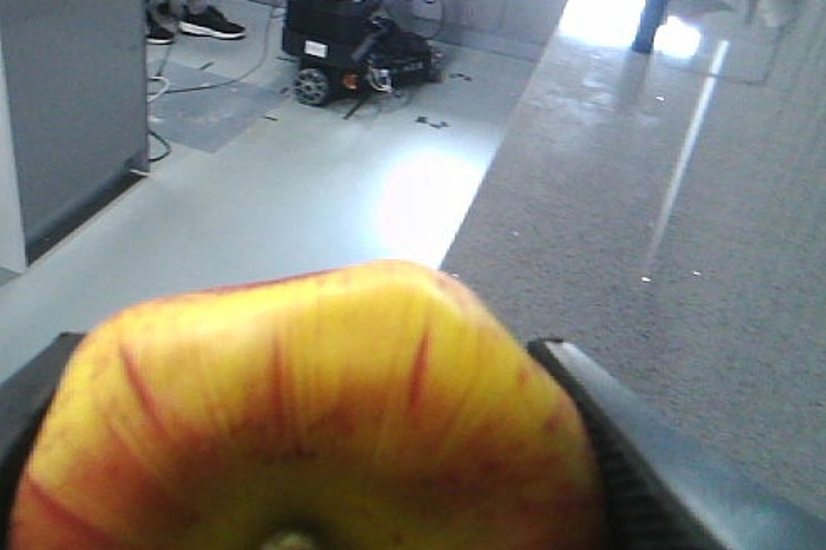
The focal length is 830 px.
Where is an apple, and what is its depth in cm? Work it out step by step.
Pixel: (336, 442)
Opposite edges: (37, 438), (587, 438)
Span in the image = 587 - 37 = 550 px
Physical span ≈ 6.1 cm
Distance = focal length × physical span / span in the image = 830 × 6.1 / 550 = 9.2 cm
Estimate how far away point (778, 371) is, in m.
0.806
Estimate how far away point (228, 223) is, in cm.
249.2
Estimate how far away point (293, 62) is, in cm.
366.1
